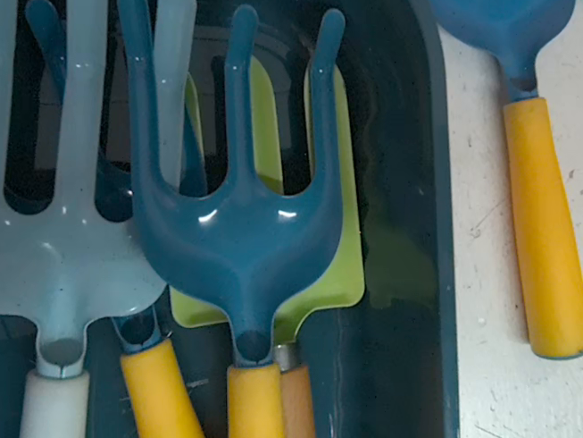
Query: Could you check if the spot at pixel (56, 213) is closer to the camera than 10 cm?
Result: No.
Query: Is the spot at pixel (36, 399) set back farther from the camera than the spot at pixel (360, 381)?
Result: No.
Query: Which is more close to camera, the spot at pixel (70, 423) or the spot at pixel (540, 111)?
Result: The spot at pixel (70, 423).
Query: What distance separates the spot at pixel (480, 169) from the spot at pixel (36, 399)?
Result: Approximately 18.6 cm.
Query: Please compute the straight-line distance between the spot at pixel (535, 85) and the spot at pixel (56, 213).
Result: Approximately 18.8 cm.
